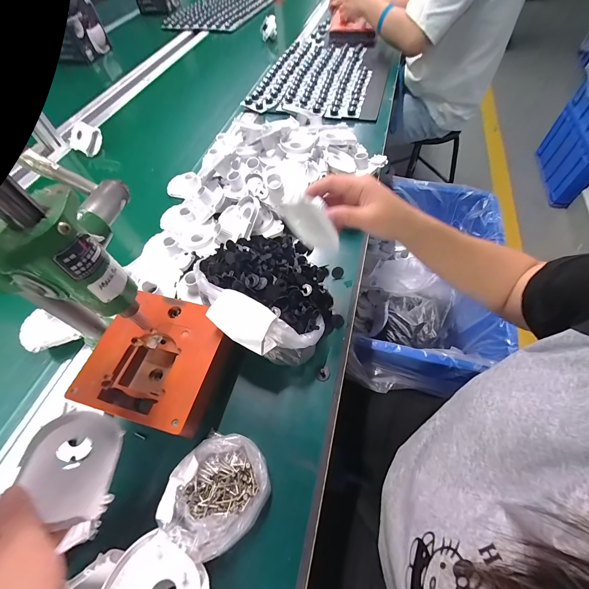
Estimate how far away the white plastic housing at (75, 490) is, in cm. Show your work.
Edge pixels: (98, 412), (60, 553)
Real size ≈ 12.3 cm
Apparent size = √((98 - 60)² + (553 - 412)²) = 146 px
Focal length ≈ 280 px
Distance from the camera = focal length × real size / apparent size = 280 × 12.3 / 146 = 23.6 cm
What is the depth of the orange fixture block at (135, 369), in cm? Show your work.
Edge pixels: (101, 336), (219, 383)
Real size ≈ 16.3 cm
Apparent size = √((219 - 101)² + (383 - 336)²) = 127 px
Distance from the camera = focal length × real size / apparent size = 280 × 16.3 / 127 = 35.9 cm
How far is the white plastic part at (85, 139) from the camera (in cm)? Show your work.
Edge pixels: (70, 132), (102, 145)
Real size ≈ 8.5 cm
Apparent size = √((102 - 70)² + (145 - 132)²) = 35 px
Distance from the camera = focal length × real size / apparent size = 280 × 8.5 / 35 = 68.0 cm
